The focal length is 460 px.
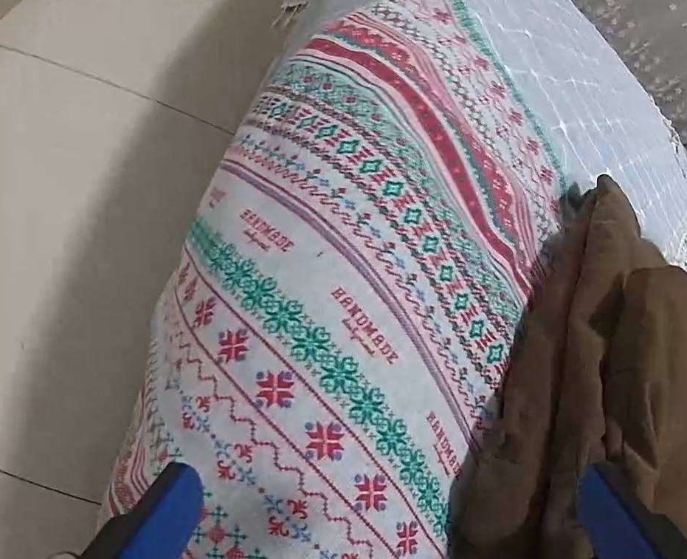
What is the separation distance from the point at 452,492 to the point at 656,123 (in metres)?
1.110

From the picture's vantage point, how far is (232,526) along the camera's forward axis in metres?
0.150

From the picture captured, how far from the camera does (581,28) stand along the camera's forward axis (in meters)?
0.776

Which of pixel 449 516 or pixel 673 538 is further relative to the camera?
pixel 449 516

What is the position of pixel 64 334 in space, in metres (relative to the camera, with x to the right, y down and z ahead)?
(-0.365, 0.058, 0.505)

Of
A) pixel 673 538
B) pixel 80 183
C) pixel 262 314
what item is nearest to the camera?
pixel 673 538

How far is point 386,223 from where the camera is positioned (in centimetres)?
23.0

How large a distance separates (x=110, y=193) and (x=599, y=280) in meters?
0.627

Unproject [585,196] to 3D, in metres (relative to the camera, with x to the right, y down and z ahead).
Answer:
(0.227, -0.086, 0.382)

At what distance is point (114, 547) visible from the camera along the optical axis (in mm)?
70

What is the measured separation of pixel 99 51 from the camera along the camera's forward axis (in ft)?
2.168

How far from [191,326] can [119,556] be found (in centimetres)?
13.8

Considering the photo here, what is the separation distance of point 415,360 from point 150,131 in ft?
2.109

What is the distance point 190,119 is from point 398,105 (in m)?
0.548

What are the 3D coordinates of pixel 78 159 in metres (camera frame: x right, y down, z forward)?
(-0.403, -0.194, 0.588)

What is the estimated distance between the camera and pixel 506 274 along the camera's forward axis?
28.0cm

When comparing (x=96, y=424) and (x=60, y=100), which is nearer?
(x=96, y=424)

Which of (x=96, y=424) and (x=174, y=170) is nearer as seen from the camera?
(x=96, y=424)

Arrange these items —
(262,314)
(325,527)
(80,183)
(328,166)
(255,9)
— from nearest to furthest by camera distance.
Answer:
(325,527) < (262,314) < (328,166) < (80,183) < (255,9)

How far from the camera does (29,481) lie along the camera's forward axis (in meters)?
0.417

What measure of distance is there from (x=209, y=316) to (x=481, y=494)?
0.150 m

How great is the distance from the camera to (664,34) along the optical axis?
155.0 cm

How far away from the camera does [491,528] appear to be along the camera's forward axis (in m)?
0.176
